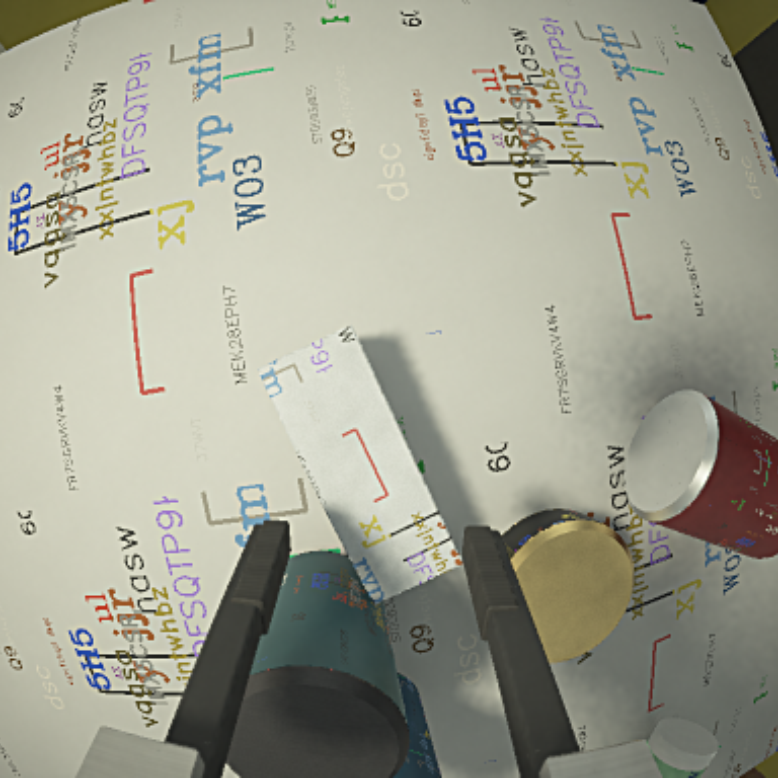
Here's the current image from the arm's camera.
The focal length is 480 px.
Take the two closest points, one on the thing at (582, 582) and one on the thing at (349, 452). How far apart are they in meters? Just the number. 0.029
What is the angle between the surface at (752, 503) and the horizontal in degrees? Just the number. 15
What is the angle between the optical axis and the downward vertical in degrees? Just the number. 5
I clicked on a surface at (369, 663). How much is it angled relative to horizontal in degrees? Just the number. 90
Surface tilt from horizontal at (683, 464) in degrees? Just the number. 90
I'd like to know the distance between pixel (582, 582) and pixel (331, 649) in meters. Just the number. 0.145
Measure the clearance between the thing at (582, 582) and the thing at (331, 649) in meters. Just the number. 0.053
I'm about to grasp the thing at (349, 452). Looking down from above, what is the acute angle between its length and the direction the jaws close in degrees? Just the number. 63
